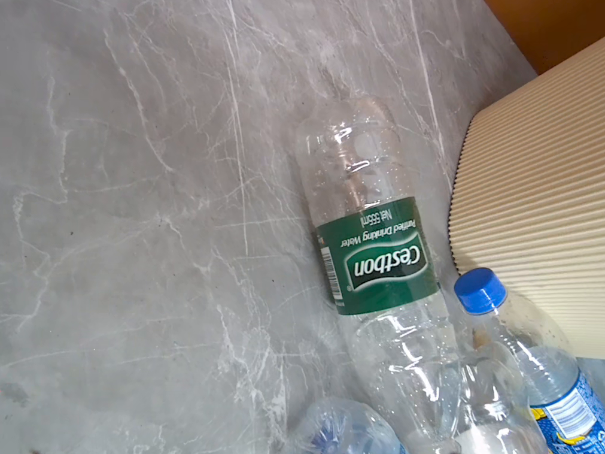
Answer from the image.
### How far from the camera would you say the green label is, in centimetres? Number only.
23

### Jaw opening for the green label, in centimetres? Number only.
6

